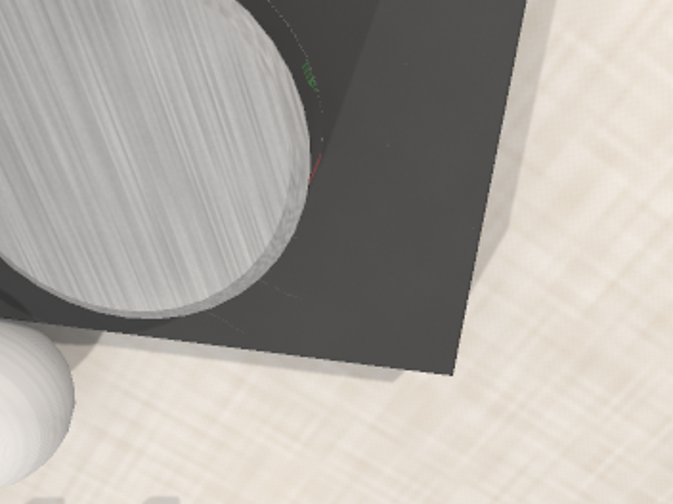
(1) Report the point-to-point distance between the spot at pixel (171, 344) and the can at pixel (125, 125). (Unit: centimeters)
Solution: about 11.3cm
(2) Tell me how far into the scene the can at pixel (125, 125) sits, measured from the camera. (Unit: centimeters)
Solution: about 17.4cm
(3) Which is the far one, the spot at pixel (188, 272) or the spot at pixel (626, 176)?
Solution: the spot at pixel (626, 176)
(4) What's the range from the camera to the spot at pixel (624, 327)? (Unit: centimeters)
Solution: about 25.2cm
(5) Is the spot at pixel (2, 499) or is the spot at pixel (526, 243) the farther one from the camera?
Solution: the spot at pixel (2, 499)
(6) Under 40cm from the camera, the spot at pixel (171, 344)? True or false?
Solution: true
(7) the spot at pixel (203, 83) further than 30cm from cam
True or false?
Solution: false
